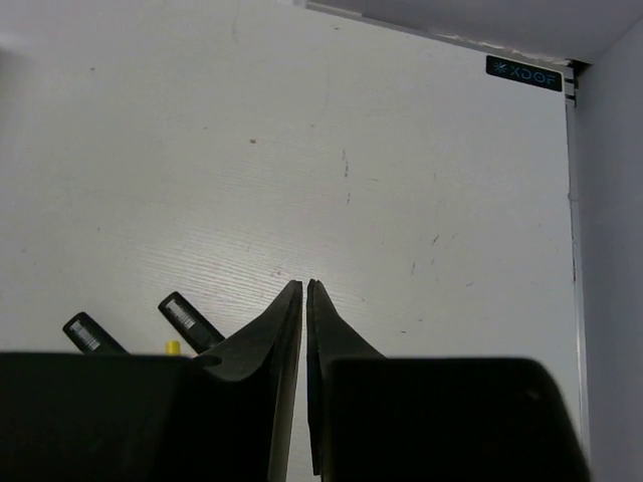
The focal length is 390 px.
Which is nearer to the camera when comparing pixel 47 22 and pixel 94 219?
pixel 94 219

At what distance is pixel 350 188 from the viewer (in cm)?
44.6

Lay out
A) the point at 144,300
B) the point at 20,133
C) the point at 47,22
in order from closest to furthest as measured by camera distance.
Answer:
1. the point at 144,300
2. the point at 20,133
3. the point at 47,22

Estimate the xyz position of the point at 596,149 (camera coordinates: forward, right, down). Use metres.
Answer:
(0.507, 0.358, -0.128)

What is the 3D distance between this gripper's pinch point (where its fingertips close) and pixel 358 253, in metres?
0.28

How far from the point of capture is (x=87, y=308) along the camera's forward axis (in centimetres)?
37.2

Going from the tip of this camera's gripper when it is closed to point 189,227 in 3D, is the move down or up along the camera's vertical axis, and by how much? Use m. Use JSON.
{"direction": "up", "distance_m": 0.037}

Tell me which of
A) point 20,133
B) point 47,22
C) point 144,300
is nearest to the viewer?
point 144,300

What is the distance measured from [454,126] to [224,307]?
0.35 metres

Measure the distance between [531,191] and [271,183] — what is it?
31.3 cm

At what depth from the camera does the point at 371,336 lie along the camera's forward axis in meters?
0.40

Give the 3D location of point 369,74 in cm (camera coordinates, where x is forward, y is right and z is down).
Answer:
(50.0, 6.1, -22.0)

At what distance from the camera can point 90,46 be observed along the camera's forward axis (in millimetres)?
465

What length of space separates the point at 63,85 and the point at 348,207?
0.35 m

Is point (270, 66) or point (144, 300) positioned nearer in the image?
point (144, 300)

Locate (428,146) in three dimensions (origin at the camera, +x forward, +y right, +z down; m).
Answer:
(0.477, 0.130, -0.123)

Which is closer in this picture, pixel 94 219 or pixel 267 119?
pixel 94 219

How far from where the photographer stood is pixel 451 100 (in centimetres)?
50.3

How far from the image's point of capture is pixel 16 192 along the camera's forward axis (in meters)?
0.40

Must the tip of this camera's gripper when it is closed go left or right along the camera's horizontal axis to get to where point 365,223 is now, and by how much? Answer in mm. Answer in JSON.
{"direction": "right", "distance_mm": 54}

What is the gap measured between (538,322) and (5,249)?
55.0cm

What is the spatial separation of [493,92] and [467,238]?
0.22 meters

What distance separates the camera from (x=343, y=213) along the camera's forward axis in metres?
0.43

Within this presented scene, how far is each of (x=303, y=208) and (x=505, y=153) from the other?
0.872ft

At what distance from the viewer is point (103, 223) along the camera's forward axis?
400 mm

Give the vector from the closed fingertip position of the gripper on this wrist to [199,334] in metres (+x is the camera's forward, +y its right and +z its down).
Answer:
(0.214, -0.107, 0.065)

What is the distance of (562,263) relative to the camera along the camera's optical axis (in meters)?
0.45
